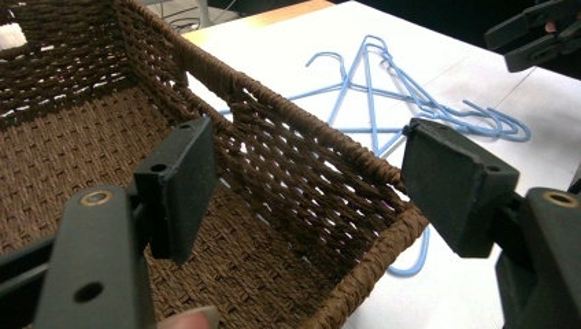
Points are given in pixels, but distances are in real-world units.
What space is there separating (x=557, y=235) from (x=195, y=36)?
552 millimetres

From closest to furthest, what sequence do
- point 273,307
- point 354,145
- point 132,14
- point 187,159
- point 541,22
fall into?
point 187,159 → point 354,145 → point 273,307 → point 132,14 → point 541,22

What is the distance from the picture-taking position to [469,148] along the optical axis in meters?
0.08

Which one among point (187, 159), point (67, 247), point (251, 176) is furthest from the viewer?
point (251, 176)

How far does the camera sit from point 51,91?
0.33 m

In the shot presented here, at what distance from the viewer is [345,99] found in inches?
15.42

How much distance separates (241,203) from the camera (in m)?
0.26

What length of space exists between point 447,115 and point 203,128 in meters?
0.37

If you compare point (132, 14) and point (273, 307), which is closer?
point (273, 307)

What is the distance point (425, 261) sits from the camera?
23.4 centimetres

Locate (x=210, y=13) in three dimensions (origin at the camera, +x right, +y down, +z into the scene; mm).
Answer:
(-542, -1039, 2032)

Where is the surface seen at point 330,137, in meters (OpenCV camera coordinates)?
(0.022, -0.014, 0.158)

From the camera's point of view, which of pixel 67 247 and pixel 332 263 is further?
pixel 332 263

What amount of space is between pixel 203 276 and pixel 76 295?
0.579ft

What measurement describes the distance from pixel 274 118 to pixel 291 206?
0.06 meters

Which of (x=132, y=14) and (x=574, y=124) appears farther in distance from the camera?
(x=574, y=124)

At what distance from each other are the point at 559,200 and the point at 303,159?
127mm

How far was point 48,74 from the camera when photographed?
319 millimetres

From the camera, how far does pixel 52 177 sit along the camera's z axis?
264 mm

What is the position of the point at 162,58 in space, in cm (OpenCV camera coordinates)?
(-12.0, -10.0, 27.9)

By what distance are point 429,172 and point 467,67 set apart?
1.595 ft

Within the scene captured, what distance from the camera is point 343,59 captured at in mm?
467

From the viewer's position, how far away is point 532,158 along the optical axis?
1.094 ft
